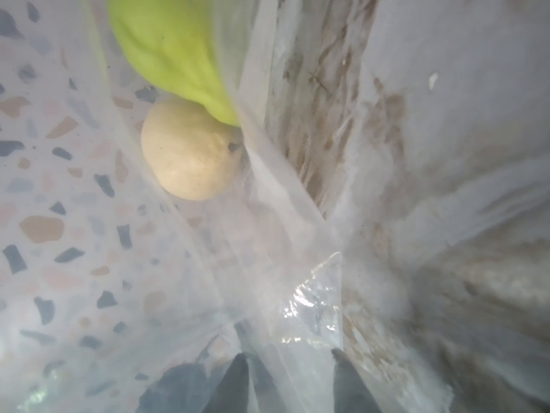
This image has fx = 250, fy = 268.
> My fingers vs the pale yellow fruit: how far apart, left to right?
Left by 0.074 m
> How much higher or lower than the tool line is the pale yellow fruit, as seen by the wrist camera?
Up by 0.051 m
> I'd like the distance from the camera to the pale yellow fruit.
~0.184 m
